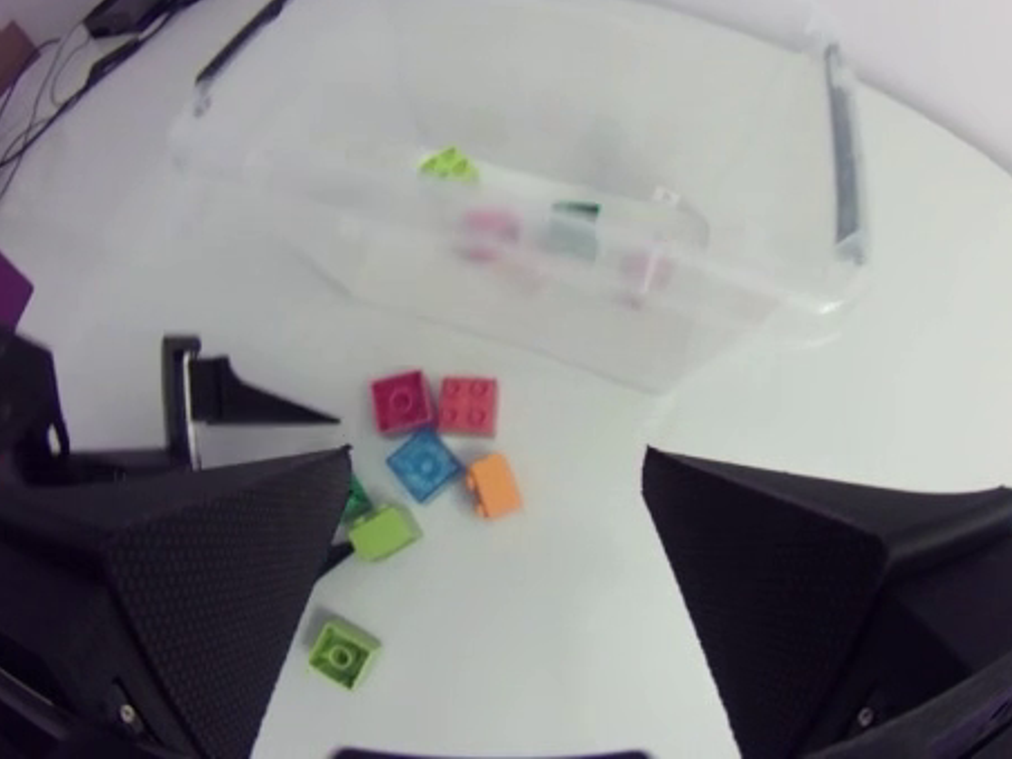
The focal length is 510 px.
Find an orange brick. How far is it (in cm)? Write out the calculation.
Position in the image: (491, 486)
Opposite edges: (480, 459), (505, 514)
Apparent size = sqrt((505 - 480)^2 + (514 - 459)^2) = 60 px
Physical size ≈ 3.1 cm
Distance from the camera = focal length * physical size / apparent size = 510 * 3.1 / 60 = 26.4 cm
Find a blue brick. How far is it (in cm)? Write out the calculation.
Position in the image: (426, 466)
Opposite edges: (405, 444), (442, 486)
Apparent size = sqrt((442 - 405)^2 + (486 - 444)^2) = 56 px
Physical size ≈ 3.1 cm
Distance from the camera = focal length * physical size / apparent size = 510 * 3.1 / 56 = 28.2 cm
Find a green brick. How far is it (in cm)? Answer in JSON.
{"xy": [348, 648], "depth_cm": 23.5}
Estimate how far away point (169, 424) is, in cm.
20.4
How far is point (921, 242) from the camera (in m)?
0.32
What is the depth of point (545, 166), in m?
0.35
